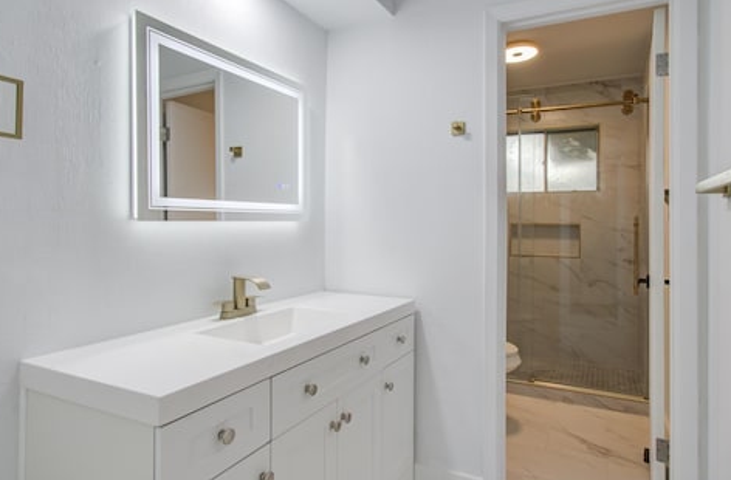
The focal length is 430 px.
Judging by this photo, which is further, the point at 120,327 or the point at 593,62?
the point at 593,62

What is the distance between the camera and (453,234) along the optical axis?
74.7 inches

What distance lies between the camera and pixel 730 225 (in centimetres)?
121

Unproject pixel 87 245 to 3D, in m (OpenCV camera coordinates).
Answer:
(-0.77, 0.01, 1.28)

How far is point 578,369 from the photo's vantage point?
3.48m

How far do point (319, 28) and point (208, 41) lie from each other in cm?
73

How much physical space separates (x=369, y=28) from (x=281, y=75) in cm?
52

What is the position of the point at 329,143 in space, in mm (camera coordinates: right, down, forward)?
(-176, -495, 2206)

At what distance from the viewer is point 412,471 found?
78.1 inches

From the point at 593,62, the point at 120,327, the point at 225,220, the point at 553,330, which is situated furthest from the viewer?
the point at 553,330

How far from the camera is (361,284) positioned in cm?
213

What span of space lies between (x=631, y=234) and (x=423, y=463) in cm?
247

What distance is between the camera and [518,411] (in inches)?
115

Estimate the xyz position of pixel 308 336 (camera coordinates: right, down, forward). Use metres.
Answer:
(-0.16, 0.29, 1.33)

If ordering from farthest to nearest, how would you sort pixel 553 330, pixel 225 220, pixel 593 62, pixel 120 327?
pixel 553 330, pixel 593 62, pixel 225 220, pixel 120 327

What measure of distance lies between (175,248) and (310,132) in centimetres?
90

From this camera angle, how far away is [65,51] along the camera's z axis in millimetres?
1214

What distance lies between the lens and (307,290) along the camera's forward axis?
2.12m

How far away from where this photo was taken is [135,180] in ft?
4.49

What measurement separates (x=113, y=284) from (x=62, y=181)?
318 millimetres

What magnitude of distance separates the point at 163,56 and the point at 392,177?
3.37 feet

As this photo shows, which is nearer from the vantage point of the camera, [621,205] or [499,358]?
[499,358]
